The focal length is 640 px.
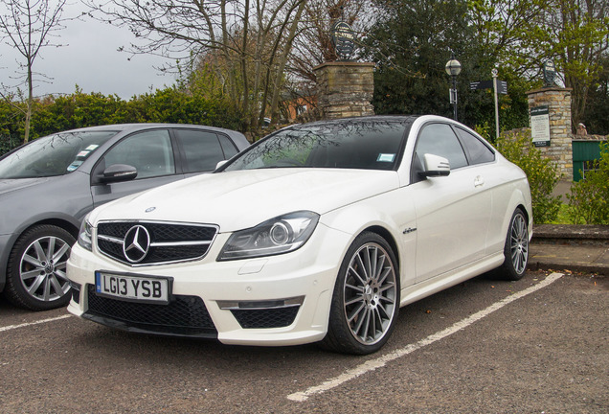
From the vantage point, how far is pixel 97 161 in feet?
19.2

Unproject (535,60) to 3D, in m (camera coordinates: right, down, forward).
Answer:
(10.93, -6.90, 30.34)

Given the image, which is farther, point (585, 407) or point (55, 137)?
point (55, 137)

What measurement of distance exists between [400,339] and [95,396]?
76.6 inches

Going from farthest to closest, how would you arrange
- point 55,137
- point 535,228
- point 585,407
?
point 535,228
point 55,137
point 585,407

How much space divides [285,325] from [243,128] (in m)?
12.2

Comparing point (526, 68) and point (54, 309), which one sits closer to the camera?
point (54, 309)

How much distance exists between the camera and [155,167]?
632 cm

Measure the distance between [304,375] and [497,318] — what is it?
184 cm

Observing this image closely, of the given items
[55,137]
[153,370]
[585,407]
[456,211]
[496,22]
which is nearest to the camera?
[585,407]

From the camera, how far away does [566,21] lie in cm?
3319

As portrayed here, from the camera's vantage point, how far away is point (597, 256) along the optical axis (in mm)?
6570

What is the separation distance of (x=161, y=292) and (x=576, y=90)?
1502 inches

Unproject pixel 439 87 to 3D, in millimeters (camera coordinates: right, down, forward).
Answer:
(5039, -4433, 23875)

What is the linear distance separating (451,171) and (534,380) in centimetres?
211

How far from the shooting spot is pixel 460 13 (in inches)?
969

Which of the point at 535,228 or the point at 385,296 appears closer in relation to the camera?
the point at 385,296

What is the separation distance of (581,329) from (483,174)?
1.59m

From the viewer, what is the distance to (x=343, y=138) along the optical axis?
4.95m

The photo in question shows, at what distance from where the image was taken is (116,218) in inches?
154

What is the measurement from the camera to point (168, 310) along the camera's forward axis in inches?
139

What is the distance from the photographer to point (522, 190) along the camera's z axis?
6.05m

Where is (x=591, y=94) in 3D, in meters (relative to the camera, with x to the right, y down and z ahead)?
(18.94, -7.43, 42.41)
